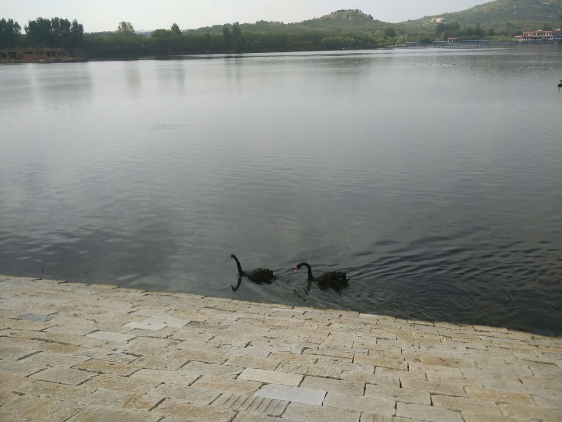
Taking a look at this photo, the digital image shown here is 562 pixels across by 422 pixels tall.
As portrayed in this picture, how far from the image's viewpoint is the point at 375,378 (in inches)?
280

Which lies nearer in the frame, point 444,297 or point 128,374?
point 128,374

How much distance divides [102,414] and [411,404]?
3.97 metres

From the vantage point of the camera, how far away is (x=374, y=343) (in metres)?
8.84

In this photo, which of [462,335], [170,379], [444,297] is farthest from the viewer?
[444,297]

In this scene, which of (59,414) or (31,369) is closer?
(59,414)

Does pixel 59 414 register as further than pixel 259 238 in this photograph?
No

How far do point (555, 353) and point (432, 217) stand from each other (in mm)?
9121

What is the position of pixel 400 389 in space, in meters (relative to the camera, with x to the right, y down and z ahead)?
(1.70, 2.54, 6.73)

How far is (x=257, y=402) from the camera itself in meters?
6.24

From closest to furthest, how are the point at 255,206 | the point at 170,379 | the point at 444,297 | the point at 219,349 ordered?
the point at 170,379 → the point at 219,349 → the point at 444,297 → the point at 255,206

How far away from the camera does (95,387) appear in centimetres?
657

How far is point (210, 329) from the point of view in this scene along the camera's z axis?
9.30 meters

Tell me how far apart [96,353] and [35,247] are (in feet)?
34.1

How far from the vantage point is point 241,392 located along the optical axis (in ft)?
21.4

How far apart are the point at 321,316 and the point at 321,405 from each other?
15.5ft

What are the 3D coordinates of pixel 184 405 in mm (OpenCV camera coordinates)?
(-1255, 2524, 6117)

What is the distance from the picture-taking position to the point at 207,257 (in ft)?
50.0

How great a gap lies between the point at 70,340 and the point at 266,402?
13.5 feet

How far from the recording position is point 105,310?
10.6 m

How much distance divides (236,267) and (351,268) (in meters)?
3.47

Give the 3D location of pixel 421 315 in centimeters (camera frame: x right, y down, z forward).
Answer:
(343, 254, 1151)

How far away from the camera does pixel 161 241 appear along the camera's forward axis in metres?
16.5
